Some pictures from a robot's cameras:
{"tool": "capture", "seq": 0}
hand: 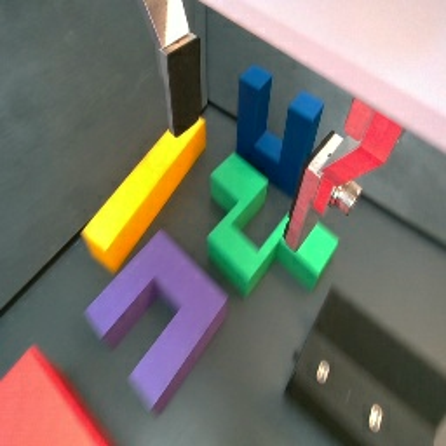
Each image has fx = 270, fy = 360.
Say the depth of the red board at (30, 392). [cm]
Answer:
20.7 cm
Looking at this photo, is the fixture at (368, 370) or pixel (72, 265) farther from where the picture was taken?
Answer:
Pixel (72, 265)
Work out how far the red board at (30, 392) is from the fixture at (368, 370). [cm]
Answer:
29.3 cm
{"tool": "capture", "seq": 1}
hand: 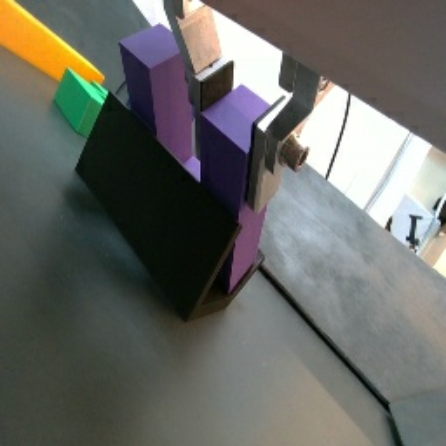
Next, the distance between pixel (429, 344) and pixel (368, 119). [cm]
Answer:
34.0 cm
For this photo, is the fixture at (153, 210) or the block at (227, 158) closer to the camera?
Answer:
The block
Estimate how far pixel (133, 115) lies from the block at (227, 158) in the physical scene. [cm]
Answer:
8.1 cm
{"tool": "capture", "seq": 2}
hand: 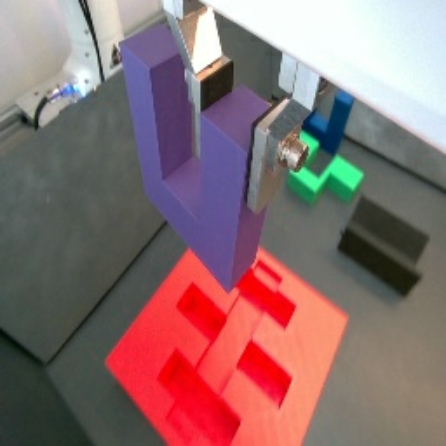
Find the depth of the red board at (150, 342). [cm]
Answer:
35.4 cm
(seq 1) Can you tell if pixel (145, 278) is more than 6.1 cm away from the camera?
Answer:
Yes
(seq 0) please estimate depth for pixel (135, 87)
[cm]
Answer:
38.4 cm
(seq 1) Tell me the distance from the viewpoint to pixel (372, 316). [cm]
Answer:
34.9 cm
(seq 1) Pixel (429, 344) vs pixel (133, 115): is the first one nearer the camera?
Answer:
No
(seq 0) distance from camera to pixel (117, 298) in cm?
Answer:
27.1 cm
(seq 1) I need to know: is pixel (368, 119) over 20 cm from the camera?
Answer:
Yes
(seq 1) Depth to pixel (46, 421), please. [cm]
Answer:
6.7 cm
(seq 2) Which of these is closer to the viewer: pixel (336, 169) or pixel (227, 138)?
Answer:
Pixel (227, 138)
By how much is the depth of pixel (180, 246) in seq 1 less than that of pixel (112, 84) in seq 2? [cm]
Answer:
30.3 cm
